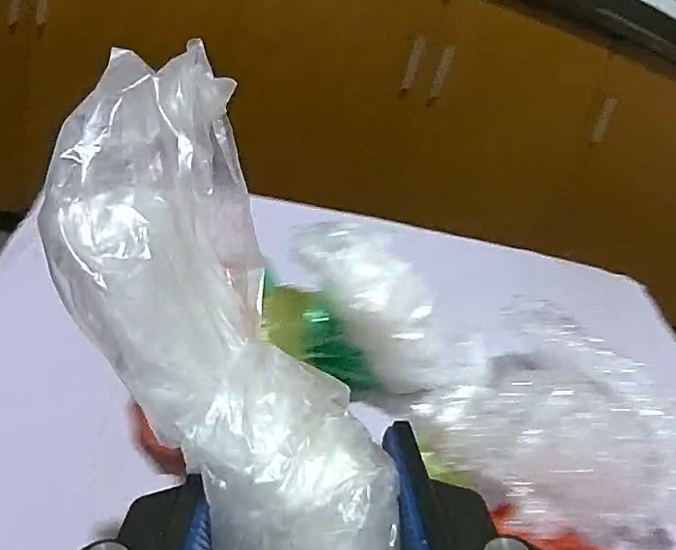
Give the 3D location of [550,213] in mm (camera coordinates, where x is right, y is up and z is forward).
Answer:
(488, 143, 1299)

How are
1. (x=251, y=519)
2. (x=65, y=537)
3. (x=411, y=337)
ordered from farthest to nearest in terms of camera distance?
(x=411, y=337), (x=65, y=537), (x=251, y=519)

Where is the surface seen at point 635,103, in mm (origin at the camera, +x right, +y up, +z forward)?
(661, 380, 1163)

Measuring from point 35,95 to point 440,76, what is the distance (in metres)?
0.80

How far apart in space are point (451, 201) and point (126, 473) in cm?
109.5

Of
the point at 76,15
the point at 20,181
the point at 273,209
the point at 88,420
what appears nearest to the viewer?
the point at 88,420

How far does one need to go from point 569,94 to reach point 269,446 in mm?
1229

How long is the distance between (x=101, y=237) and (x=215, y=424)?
3.8cm

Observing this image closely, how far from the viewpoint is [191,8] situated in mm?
991

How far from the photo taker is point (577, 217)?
131.3 centimetres

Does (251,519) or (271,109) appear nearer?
(251,519)

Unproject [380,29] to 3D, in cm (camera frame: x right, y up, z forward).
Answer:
(8.4, 46.1, 105.0)

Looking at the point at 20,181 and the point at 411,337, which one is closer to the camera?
the point at 411,337

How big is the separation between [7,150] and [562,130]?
117.5 cm

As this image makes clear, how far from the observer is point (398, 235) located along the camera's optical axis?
53.2 centimetres

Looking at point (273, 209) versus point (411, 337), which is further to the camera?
point (273, 209)

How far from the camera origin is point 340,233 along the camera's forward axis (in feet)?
1.07

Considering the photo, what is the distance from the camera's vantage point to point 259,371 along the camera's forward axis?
0.10m

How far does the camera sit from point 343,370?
1.116 ft

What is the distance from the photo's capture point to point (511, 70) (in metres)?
1.11

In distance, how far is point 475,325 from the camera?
443 mm

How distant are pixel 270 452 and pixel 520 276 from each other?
0.47 meters

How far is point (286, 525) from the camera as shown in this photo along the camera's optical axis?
92 millimetres
